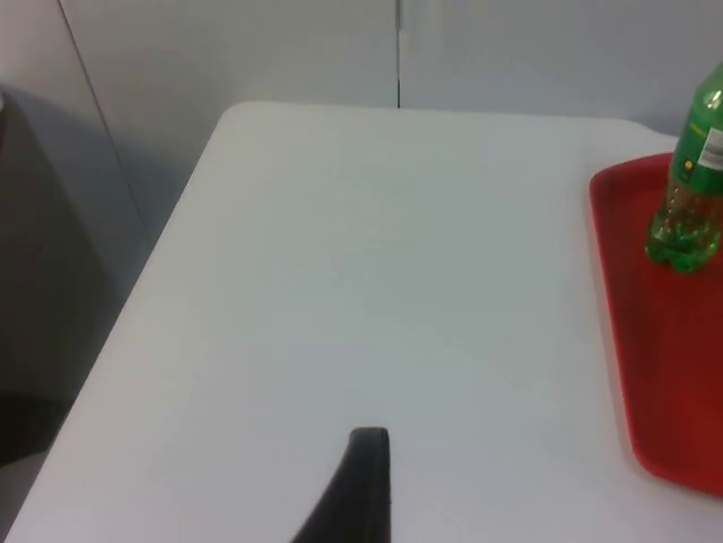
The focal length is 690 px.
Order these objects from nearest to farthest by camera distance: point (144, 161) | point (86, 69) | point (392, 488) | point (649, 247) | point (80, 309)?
1. point (392, 488)
2. point (649, 247)
3. point (86, 69)
4. point (144, 161)
5. point (80, 309)

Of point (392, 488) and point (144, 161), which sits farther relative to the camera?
point (144, 161)

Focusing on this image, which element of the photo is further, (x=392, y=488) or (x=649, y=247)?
(x=649, y=247)

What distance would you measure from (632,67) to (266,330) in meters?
0.490

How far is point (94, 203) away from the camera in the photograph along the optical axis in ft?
3.395

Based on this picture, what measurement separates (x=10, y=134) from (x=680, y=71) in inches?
33.32

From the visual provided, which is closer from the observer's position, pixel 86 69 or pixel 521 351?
pixel 521 351

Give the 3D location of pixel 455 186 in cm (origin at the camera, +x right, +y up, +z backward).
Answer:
(9.5, 10.4, -73.4)

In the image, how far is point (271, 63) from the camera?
818 mm

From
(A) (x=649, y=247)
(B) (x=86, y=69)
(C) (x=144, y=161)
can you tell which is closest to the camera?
(A) (x=649, y=247)

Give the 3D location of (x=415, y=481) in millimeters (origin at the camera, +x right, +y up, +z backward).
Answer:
(36, -143, -503)

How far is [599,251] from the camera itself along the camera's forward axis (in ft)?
2.151

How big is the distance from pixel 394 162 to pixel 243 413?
1.141 feet

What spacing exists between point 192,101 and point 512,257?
0.464 m

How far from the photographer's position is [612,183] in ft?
2.341

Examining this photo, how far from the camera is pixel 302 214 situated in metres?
0.713

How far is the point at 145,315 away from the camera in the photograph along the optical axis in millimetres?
627

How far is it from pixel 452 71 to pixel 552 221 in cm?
22.4

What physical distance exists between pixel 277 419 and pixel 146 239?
0.626m

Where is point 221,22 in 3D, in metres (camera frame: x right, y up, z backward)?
(-0.162, 0.295, -0.786)

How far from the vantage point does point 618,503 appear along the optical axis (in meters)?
0.486

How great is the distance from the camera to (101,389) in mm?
572

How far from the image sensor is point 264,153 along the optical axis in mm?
788
